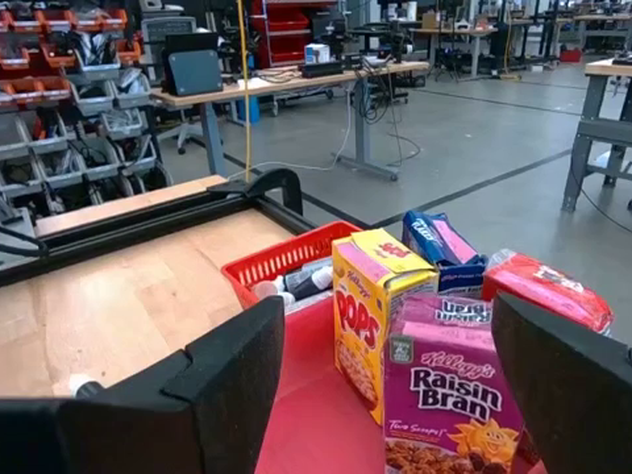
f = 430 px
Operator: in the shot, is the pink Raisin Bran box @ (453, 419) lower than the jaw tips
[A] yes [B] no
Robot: A
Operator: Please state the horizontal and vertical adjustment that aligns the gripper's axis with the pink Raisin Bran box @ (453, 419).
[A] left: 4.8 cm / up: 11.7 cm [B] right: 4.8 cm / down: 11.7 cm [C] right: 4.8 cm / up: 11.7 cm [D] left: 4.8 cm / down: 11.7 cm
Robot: B
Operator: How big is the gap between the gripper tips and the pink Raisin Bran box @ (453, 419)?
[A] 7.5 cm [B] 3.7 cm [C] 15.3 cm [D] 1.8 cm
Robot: C
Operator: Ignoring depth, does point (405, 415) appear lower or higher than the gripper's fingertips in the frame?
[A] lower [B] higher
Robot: A
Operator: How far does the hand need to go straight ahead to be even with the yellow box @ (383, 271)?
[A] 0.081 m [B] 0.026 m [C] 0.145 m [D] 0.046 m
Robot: C
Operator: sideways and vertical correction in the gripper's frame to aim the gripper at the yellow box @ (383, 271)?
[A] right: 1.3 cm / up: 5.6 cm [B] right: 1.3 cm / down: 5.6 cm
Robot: B
